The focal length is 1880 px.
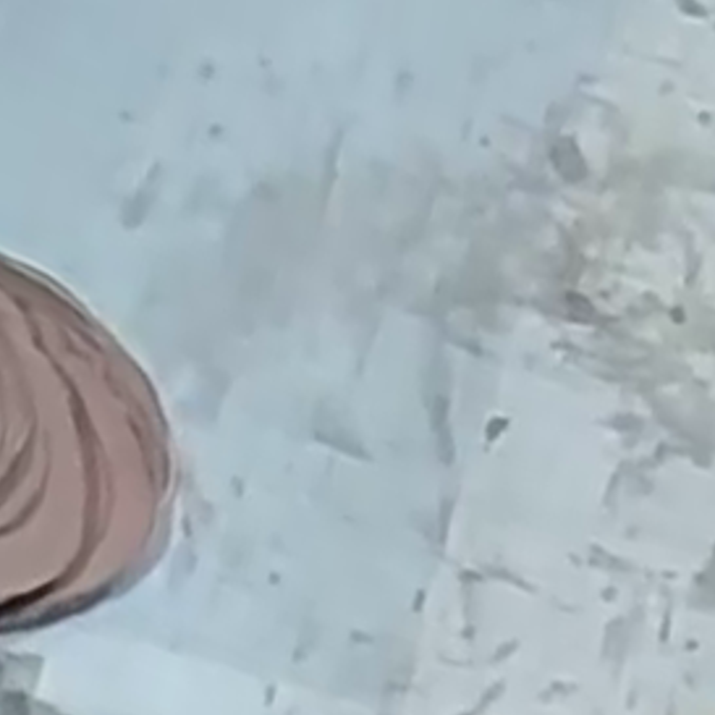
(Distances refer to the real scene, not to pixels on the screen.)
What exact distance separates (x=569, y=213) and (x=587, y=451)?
0.13 metres

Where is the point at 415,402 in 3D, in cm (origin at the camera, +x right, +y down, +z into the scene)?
(2.3, 1.8, 77.0)

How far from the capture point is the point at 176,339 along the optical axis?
0.81 metres

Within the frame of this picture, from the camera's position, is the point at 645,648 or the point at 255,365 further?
the point at 255,365

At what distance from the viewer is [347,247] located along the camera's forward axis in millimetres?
826

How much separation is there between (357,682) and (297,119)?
0.966 ft

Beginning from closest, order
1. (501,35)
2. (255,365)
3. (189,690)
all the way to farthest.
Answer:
(189,690) < (255,365) < (501,35)

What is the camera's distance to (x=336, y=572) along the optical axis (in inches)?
28.40

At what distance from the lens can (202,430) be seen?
0.77m

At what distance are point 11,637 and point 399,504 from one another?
156 mm

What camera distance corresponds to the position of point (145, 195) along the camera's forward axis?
2.784 feet

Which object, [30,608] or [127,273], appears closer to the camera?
[30,608]

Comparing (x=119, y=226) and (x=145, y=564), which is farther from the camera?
(x=119, y=226)

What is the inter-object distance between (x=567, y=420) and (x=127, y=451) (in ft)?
0.58

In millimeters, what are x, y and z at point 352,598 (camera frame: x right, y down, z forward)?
(-2, 89, 713)

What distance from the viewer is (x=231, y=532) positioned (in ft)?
2.41

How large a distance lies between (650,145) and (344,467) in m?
0.22

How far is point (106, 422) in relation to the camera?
2.473ft

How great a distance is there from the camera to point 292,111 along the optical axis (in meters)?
0.88

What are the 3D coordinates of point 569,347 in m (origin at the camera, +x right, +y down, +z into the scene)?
(0.087, -0.005, 0.786)

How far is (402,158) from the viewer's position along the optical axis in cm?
86.3

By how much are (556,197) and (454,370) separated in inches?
4.19

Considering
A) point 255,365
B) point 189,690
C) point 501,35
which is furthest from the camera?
point 501,35
